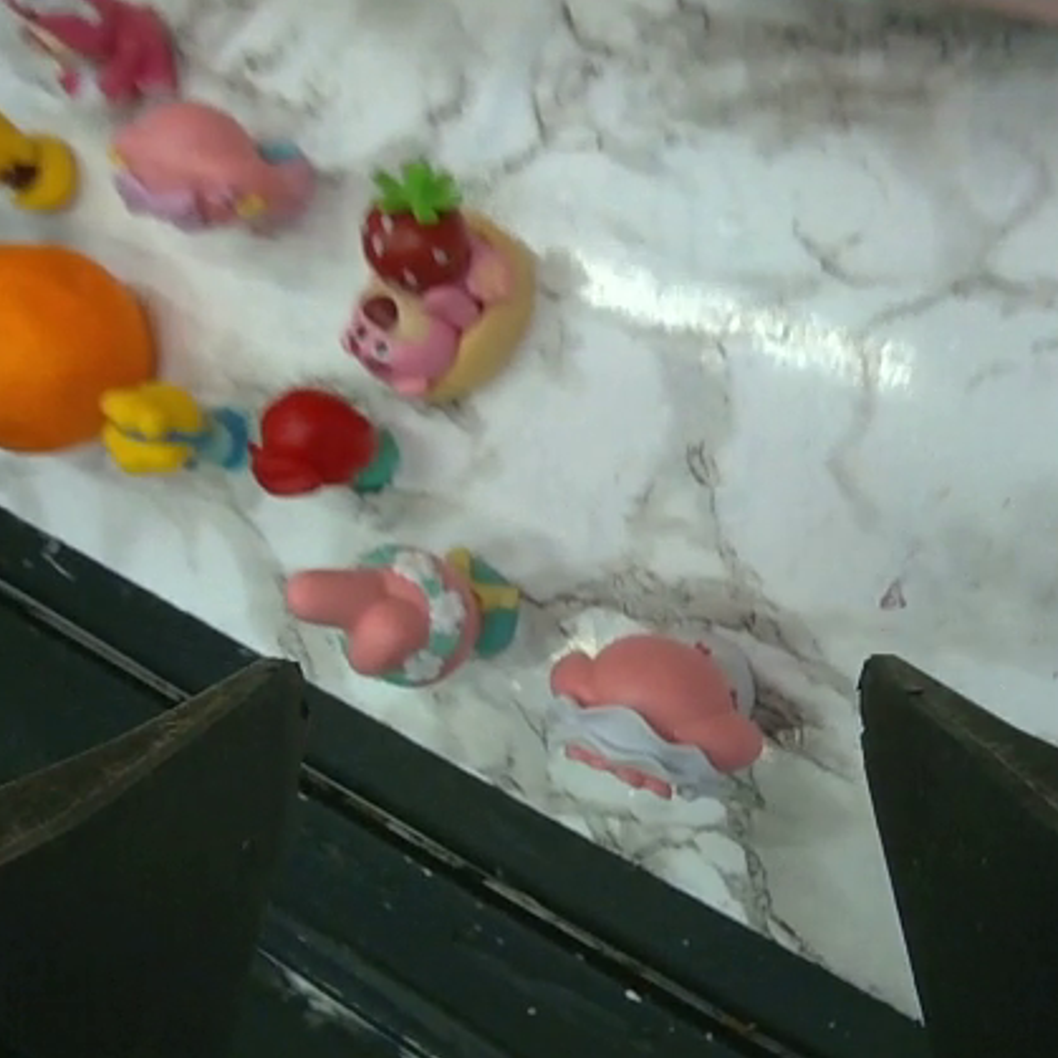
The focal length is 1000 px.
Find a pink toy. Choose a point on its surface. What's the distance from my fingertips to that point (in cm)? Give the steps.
Where the fingertips would meet: at (577, 684), depth ≈ 14.9 cm
Pink toy: at (652, 710), depth ≈ 24.6 cm
Forward = object depth - fingertip depth = 24.6 - 14.9 = 9.7 cm
Right of the fingertips ≈ 1.5 cm
Down from the fingertips ≈ 1.9 cm
Straight-line distance = √(forward² + right² + down²) = √(9.7² + 1.5² + 1.9²) = 10.0 cm
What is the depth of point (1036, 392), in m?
0.27
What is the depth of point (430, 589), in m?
0.28
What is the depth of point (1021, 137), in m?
0.27
